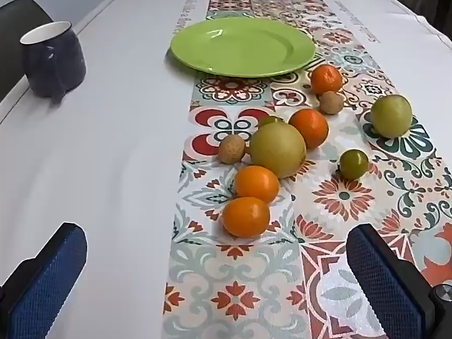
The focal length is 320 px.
Prompt: With y measured upward from the image's bottom edge, which of the large yellow-green fruit at (278, 145) or the black mug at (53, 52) comes first when sorting by y descending?
Response: the black mug

Prompt: Scanning the picture right to left like Arabic text, which would you reach first, the black mug or the large yellow-green fruit at (278, 145)?
Response: the large yellow-green fruit

Prompt: If both sat the same distance from one lamp, which of the black mug or the large yellow-green fruit at (278, 145) would cast the smaller shadow?
Response: the large yellow-green fruit

Prompt: Which would less easily pass through a narrow gap, the large yellow-green fruit at (278, 145) or the black mug?
Response: the black mug

Prompt: From the camera's view, which side of the black mug should you push, right or left, to slide it away from the large yellow-green fruit at (278, 145)?
Response: right

